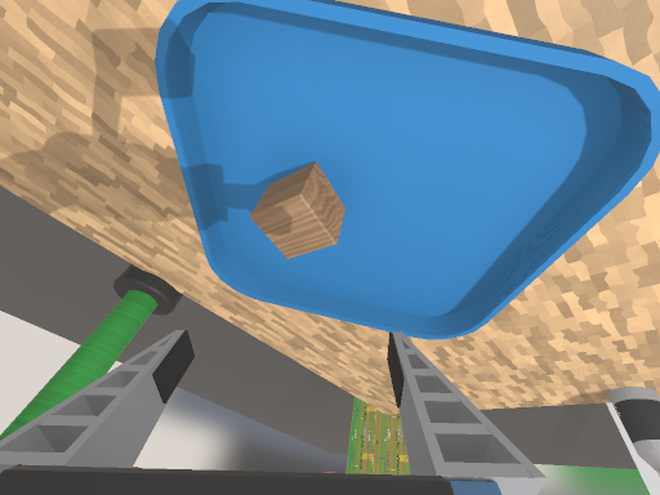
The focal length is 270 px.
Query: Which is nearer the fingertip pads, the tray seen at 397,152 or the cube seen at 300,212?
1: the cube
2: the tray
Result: 1
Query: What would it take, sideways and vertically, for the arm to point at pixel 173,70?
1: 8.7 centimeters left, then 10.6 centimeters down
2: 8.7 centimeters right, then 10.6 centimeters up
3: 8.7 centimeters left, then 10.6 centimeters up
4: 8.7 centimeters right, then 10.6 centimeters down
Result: 3
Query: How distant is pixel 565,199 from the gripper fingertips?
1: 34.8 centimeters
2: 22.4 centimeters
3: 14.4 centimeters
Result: 2
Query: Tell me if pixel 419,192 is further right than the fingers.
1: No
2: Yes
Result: 2
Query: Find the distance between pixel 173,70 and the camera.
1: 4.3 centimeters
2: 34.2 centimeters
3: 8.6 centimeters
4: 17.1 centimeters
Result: 4
